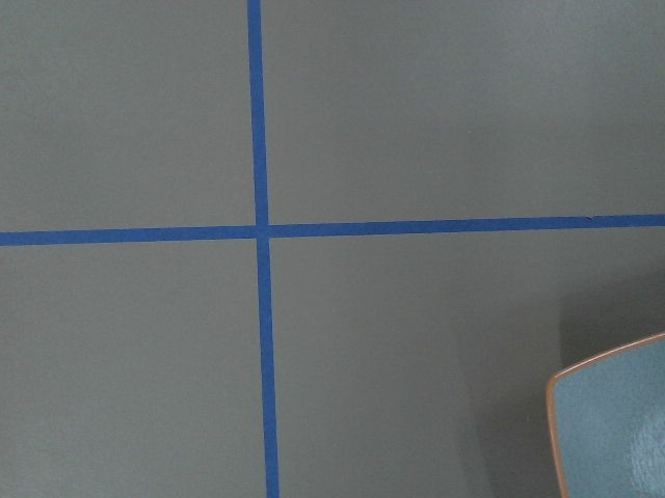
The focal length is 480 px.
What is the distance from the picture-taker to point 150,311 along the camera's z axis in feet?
1.244

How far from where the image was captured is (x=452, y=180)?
0.394 meters

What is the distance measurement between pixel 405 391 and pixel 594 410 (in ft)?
0.443

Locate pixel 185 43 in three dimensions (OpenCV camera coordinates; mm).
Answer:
(-117, -166, 383)

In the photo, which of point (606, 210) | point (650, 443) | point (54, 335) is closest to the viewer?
point (650, 443)

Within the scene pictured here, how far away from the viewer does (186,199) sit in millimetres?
382

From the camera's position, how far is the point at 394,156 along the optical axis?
39.2 cm

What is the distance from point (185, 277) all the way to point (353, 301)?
0.135 m

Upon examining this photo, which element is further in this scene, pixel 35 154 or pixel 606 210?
pixel 606 210

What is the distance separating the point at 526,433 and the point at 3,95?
0.496 meters

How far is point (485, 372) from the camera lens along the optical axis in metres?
0.393

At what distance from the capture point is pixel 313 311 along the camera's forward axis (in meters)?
0.387

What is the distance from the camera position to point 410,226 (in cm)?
39.2

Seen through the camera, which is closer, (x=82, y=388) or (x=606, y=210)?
(x=82, y=388)

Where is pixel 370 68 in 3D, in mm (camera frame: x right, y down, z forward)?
(31, -148, 391)

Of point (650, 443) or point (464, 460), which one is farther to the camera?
point (464, 460)

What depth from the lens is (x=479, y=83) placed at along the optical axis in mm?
396

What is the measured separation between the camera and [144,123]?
38.0 cm

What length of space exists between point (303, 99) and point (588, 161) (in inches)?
9.50

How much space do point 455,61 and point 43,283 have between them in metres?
0.374

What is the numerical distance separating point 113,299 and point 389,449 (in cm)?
24.9

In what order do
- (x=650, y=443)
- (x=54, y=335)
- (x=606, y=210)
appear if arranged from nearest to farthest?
(x=650, y=443) < (x=54, y=335) < (x=606, y=210)

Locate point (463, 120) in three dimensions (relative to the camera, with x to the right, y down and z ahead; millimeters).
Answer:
(108, -107, 395)
